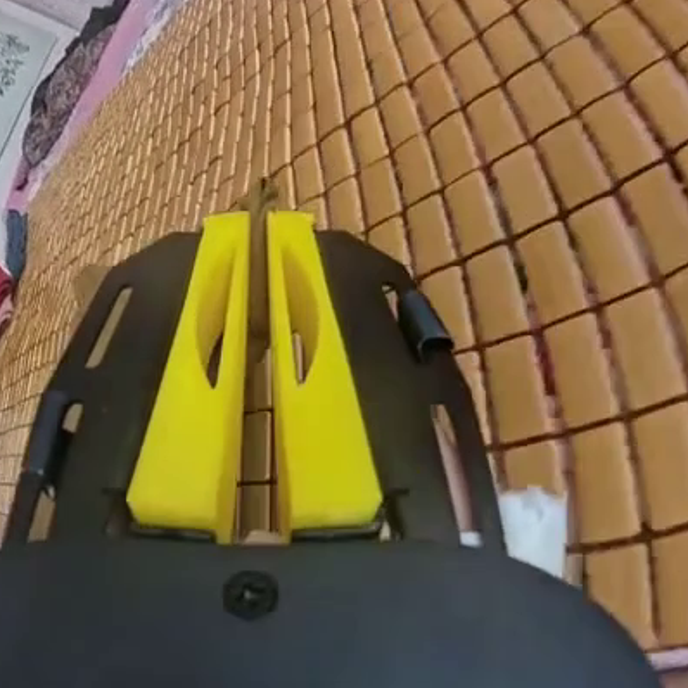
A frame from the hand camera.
Q1. What distance separates point (151, 123) from the camera?
(a) 13.8 in
(b) 23.6 in
A1. (b) 23.6 in

Q2. Range to point (536, 242)?
(a) 26.4 in
(b) 7.9 in
(c) 11.8 in
(d) 17.6 in
A2. (b) 7.9 in

Q3. Check if point (465, 180) is closer to camera than point (33, 204).
(a) No
(b) Yes
A3. (b) Yes

Q4. How far does point (241, 144) lie from the point of view of this shot?
(a) 15.6 in
(b) 30.4 in
A4. (a) 15.6 in

Q5. Work out how far point (4, 303) is from the camera's viewpoint.
(a) 50.6 in
(b) 34.4 in
(c) 15.9 in
(d) 23.4 in
A5. (b) 34.4 in

Q6. From where this photo was taken, how far away is point (654, 303)?
(a) 13.4 in
(b) 6.4 in
A6. (b) 6.4 in

Q7. If I drew a straight line from point (654, 303) to point (465, 180), how long would it be?
(a) 2.3 in
(b) 4.3 in
A7. (b) 4.3 in

Q8. What's the spatial distance between point (536, 242) and point (4, 303)?
(a) 19.3 in
(b) 87.8 in
(c) 41.2 in
A8. (c) 41.2 in

